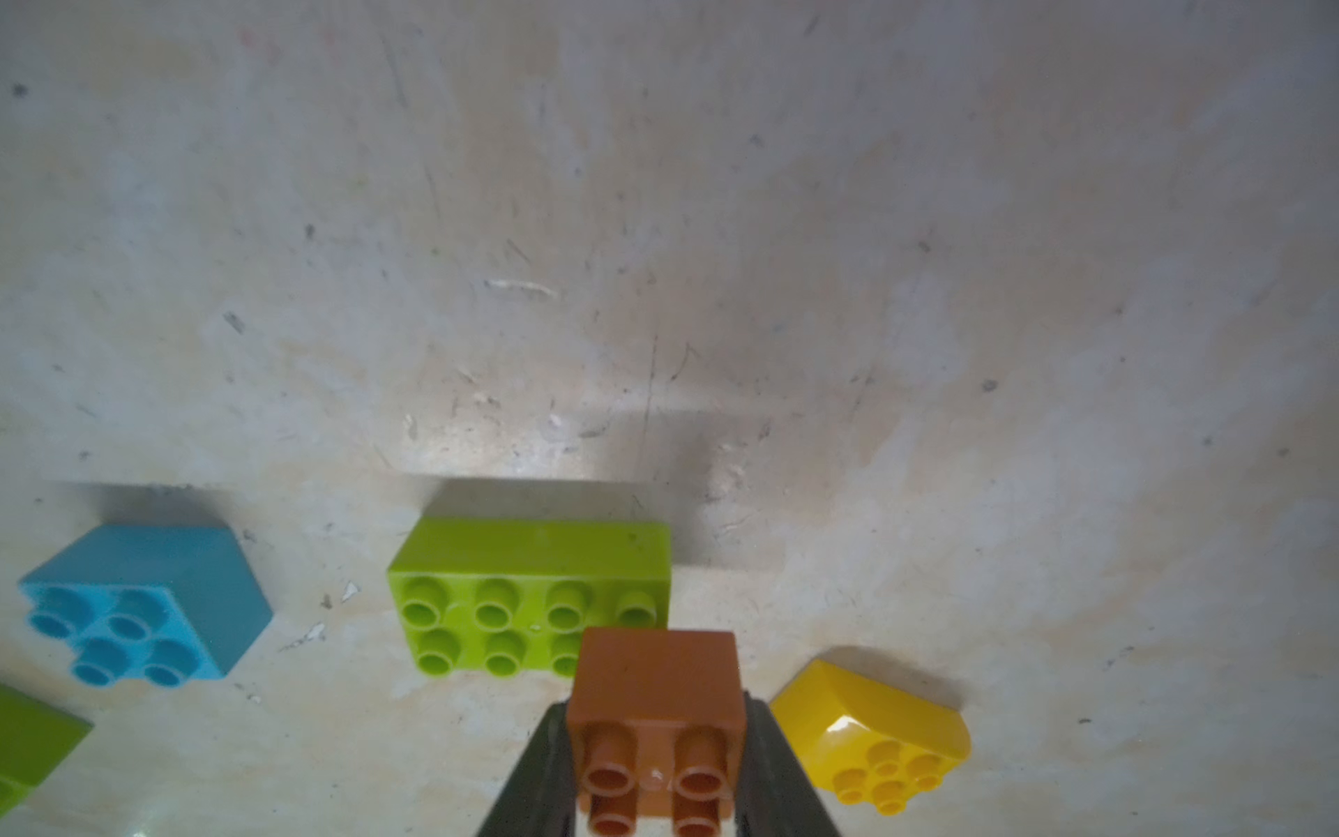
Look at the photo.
The depth at the blue brick located at (150, 597) is 11.0cm.
The camera's distance to the long lime-green brick located at (471, 573) comes out to 10.4cm.
The maximum extent of the long lime-green brick located at (471, 573) is roughly 6.2cm.
Taking depth into account, the long lime-green brick located at (471, 573) and the blue brick located at (150, 597) are 7.9cm apart.
